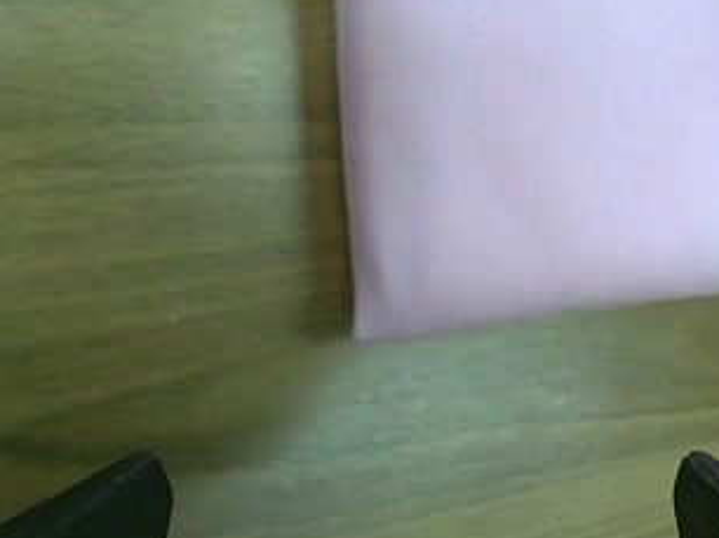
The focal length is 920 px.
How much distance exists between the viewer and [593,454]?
21.3cm

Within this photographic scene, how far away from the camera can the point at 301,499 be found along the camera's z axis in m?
0.186

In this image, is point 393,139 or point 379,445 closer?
point 393,139

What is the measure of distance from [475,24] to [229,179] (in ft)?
0.170

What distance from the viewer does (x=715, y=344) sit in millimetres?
223

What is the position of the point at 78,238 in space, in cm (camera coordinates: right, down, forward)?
(-4.8, -0.5, 16.4)

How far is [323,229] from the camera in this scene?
7.08 inches

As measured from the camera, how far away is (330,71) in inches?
6.95

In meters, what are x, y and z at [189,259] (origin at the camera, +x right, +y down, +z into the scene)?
(-0.030, -0.001, 0.171)

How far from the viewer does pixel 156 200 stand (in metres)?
0.168

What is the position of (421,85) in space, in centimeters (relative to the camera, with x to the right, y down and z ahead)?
(1.1, -3.1, 16.1)

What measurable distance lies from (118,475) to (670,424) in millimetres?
141

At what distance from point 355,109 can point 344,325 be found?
0.043 meters

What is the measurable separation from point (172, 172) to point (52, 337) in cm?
3.5

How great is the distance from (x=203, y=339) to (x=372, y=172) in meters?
0.044

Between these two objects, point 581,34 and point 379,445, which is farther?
point 379,445

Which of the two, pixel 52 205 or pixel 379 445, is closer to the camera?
pixel 52 205

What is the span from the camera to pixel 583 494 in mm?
213

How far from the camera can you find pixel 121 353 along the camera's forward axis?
0.554 ft

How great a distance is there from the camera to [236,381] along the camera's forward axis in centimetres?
17.8

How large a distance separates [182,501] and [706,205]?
0.118 meters
